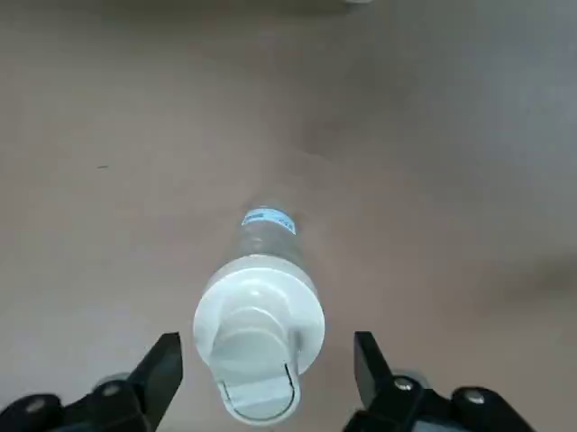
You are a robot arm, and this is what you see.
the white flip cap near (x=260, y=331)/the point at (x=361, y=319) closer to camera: white flip cap near (x=260, y=331)
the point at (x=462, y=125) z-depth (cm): 35.9
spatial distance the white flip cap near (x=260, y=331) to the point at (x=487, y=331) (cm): 38.4
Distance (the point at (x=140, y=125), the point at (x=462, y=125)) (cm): 32.8
